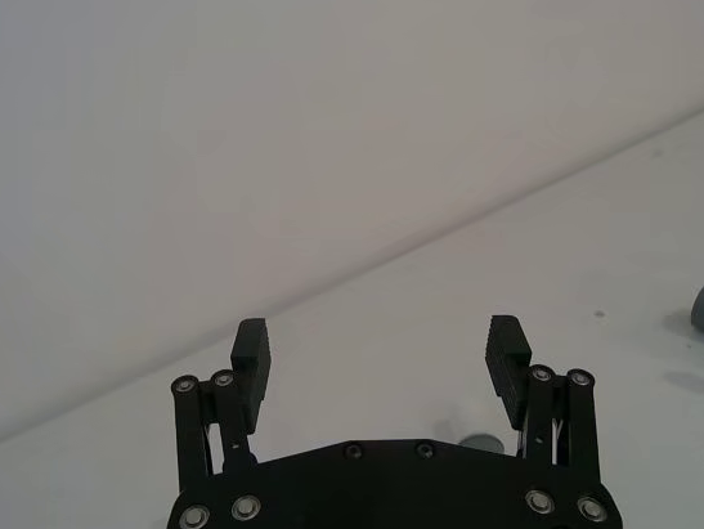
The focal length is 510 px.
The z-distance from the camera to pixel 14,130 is 32 centimeters.
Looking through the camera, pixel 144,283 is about 40 centimeters away.
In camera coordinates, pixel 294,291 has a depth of 46 centimeters.
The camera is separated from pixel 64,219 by 35 centimeters.
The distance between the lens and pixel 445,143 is 47 centimeters.
